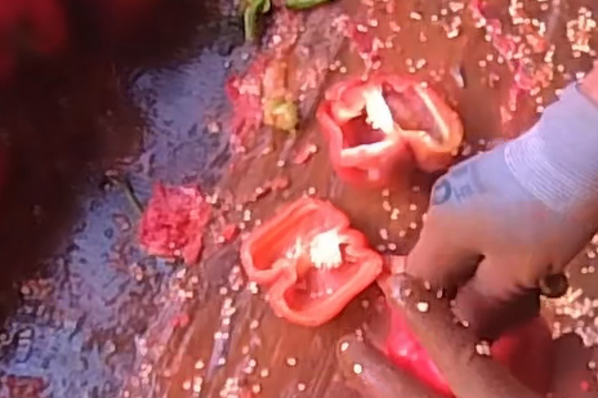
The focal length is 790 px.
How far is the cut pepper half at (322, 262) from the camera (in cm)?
54.9
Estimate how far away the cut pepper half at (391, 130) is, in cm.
57.2
